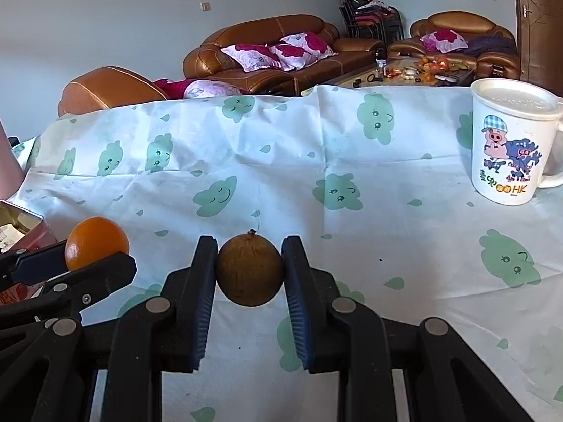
From this photo, how wide is the dull brown-green round fruit? No need to be exact. Tell me briefly.
Looks like 1 in.

Say which is nearer to the lens: the dull brown-green round fruit or the white cartoon mug. Tell me briefly.
The dull brown-green round fruit sits closer.

